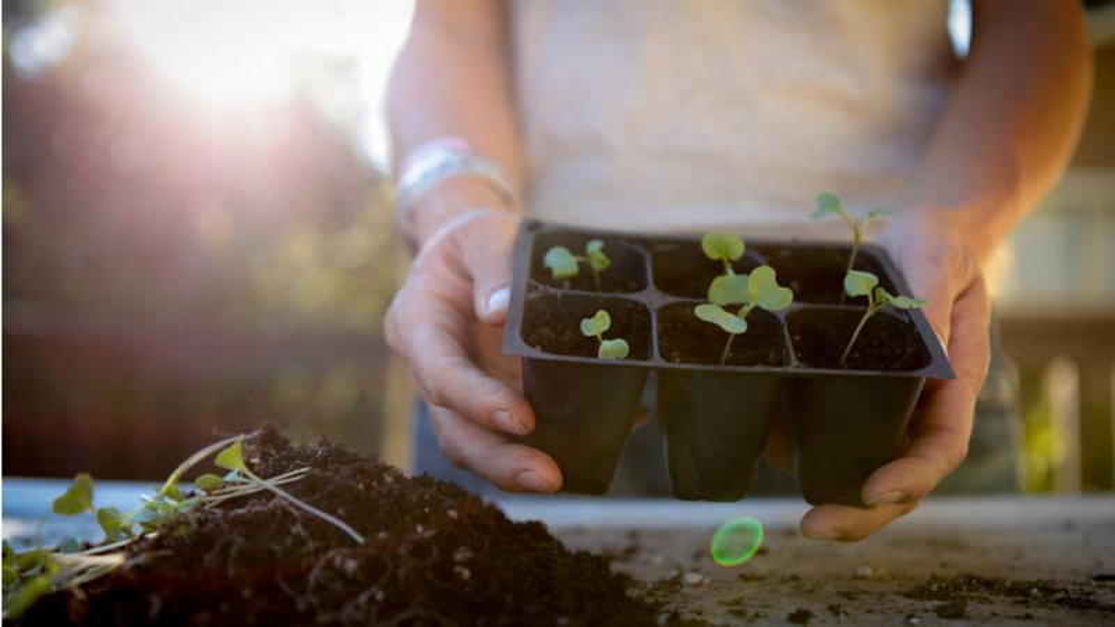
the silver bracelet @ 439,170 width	2 inches
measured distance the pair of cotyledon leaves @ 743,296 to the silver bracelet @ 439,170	8 inches
